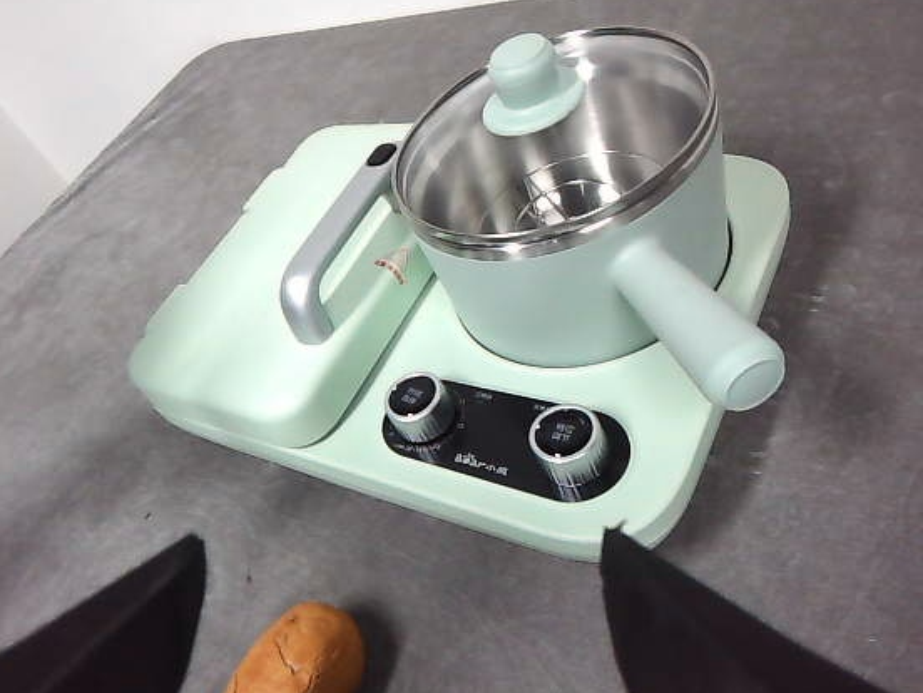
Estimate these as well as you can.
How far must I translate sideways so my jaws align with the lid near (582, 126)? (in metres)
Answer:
About 0.087 m to the right, I think.
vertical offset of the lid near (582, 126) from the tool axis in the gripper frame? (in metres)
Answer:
It's 0.052 m up in the gripper's frame.
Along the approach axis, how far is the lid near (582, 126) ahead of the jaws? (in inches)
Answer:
11.0 in forward.
